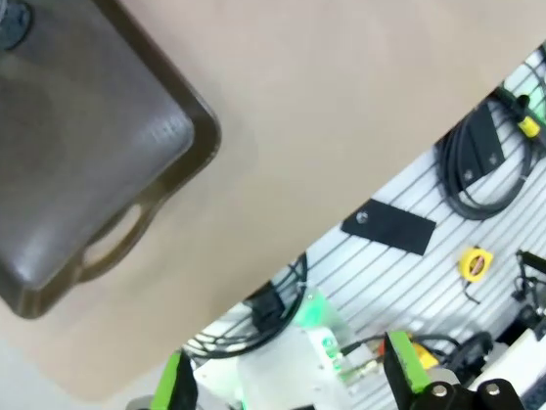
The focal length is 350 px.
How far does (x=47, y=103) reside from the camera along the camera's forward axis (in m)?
0.269

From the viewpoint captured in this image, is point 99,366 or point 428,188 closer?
point 99,366

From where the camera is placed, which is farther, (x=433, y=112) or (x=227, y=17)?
(x=433, y=112)

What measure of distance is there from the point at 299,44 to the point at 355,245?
0.312m

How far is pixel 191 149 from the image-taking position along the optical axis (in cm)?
30.3

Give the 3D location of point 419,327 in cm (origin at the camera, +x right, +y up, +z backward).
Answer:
(26.5, -22.0, -57.9)

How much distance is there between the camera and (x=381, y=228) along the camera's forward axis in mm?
503

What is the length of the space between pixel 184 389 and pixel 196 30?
11.07 inches

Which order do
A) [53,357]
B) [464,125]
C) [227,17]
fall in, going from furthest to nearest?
[464,125] > [53,357] > [227,17]

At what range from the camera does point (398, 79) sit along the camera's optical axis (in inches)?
12.76

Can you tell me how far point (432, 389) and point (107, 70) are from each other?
32.0cm

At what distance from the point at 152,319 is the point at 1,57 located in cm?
30.6

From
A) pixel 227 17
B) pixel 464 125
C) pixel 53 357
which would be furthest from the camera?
pixel 464 125

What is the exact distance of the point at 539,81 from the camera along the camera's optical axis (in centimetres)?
51.7

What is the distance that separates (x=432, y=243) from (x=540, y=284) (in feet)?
0.952

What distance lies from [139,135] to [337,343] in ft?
1.356

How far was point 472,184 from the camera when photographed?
52.3 cm

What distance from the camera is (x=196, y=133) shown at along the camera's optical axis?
11.84 inches

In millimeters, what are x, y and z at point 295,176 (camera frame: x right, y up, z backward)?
(20, 26, -328)

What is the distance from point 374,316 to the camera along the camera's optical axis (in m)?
0.550

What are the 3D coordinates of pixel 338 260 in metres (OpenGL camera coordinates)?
(0.096, -0.082, -0.514)

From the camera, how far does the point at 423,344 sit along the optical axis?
56.7cm
